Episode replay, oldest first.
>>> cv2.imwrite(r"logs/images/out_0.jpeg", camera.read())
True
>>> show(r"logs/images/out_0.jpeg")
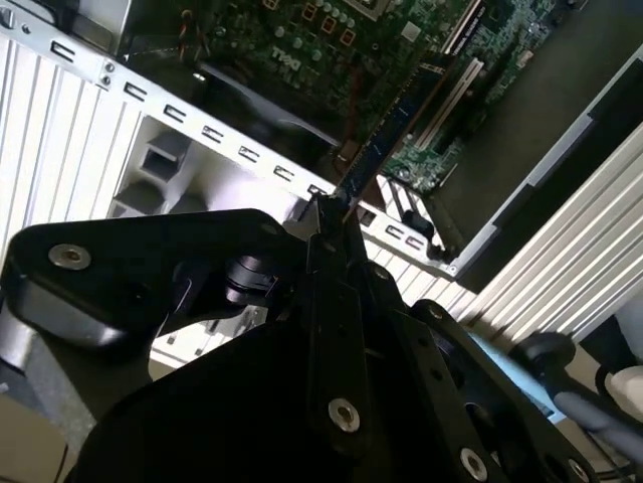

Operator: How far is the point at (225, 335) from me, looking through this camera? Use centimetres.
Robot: In this image, the depth of the point at (225, 335) is roughly 50.3 centimetres.
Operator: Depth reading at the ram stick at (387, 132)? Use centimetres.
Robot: The range from the camera to the ram stick at (387, 132) is 15.1 centimetres.
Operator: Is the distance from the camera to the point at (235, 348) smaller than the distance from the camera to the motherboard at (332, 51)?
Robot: Yes
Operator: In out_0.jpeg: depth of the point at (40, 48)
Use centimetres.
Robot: The point at (40, 48) sits 19.9 centimetres from the camera.
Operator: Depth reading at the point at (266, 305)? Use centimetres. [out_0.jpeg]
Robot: From the lens, the point at (266, 305) is about 10.8 centimetres away.
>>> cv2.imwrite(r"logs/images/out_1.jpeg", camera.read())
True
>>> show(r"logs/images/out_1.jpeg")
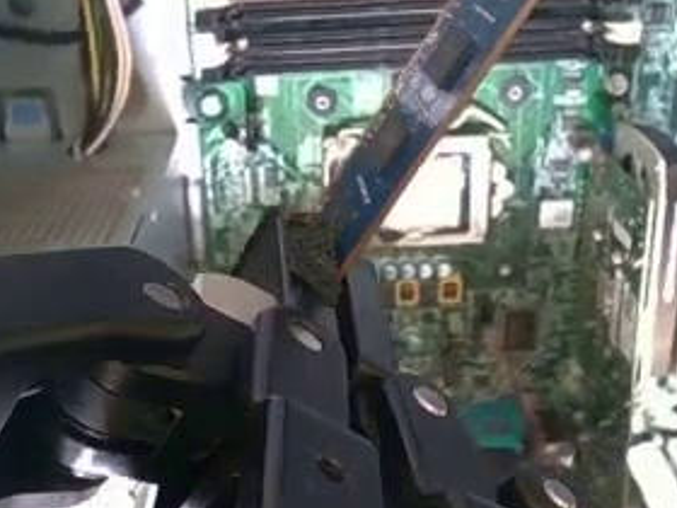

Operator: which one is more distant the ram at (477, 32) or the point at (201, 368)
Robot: For the ram at (477, 32) versus the point at (201, 368), the deeper object is the ram at (477, 32).
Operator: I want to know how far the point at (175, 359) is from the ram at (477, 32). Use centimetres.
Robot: The vector from the point at (175, 359) to the ram at (477, 32) has a length of 7.2 centimetres.
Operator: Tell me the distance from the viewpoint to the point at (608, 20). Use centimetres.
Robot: The point at (608, 20) is at a depth of 35.8 centimetres.
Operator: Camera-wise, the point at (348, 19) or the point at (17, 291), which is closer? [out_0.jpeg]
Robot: Between the point at (348, 19) and the point at (17, 291), the one more in the foreground is the point at (17, 291).
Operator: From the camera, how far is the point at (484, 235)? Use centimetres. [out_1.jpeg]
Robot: The distance between the camera and the point at (484, 235) comes out to 40.5 centimetres.
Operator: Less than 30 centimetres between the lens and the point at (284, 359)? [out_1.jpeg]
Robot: Yes
